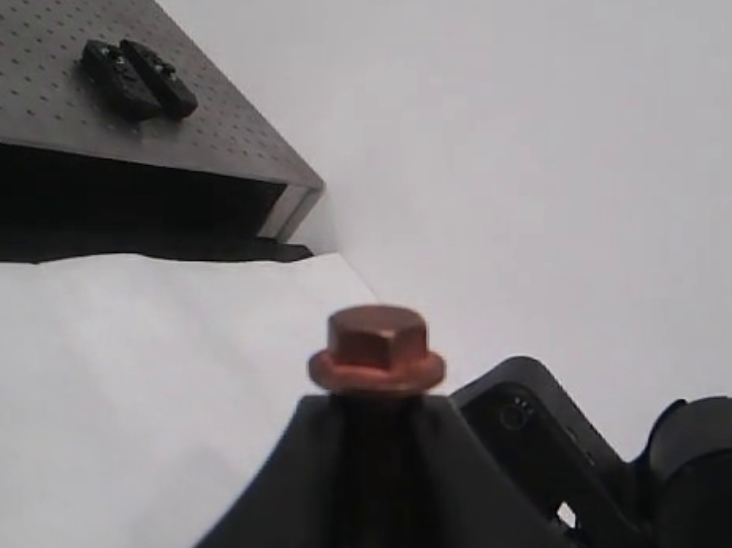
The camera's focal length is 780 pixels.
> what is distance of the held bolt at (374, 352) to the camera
Maybe 11.0cm.
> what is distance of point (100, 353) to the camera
Maybe 50.7cm.
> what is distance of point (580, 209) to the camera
Maybe 71.5cm.
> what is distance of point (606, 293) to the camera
Maybe 70.5cm.
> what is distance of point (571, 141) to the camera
Maybe 71.7cm.
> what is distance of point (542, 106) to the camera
Maybe 73.1cm.
